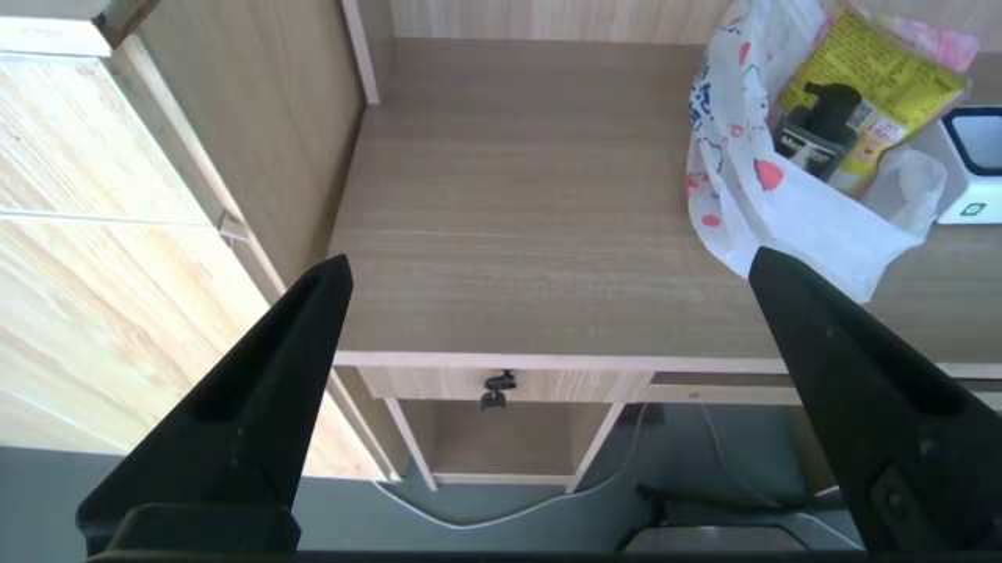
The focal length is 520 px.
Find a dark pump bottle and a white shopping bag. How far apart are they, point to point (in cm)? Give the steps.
Dark pump bottle: at (816, 138), depth ≈ 44.3 cm
White shopping bag: at (763, 204), depth ≈ 43.2 cm
Offset across the image ≈ 7.8 cm
Depth offset = 44.3 - 43.2 = 1.1 cm
Straight-line distance = sqrt(offset across the image^2 + depth offset^2) = sqrt(7.8^2 + 1.1^2) = 7.9 cm
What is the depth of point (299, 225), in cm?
47.0
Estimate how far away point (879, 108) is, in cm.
45.5
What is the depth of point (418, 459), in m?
0.82
